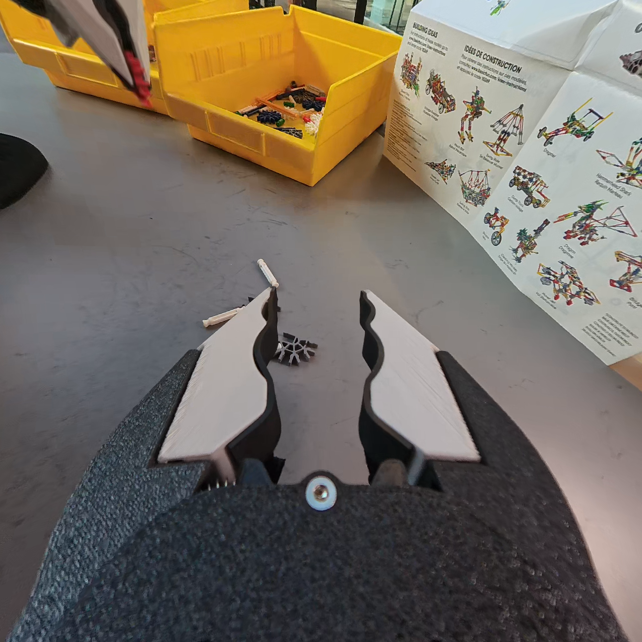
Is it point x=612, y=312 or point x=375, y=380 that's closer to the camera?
Point x=375, y=380 is the nearer one.
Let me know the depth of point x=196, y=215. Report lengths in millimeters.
276 millimeters from the camera.
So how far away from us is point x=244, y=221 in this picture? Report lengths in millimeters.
Around 280 millimeters.
